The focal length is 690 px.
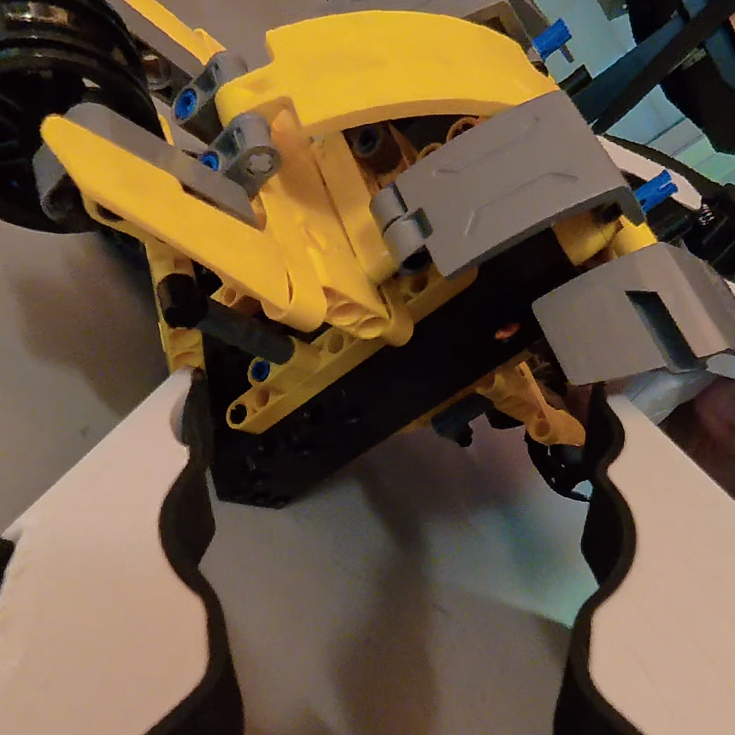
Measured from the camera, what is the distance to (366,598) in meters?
0.21

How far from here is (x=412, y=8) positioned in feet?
0.50

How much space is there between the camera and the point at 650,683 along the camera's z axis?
0.217 feet

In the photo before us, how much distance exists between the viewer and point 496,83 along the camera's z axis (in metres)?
0.13

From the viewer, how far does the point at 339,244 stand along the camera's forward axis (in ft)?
0.44

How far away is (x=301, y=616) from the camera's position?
181 millimetres
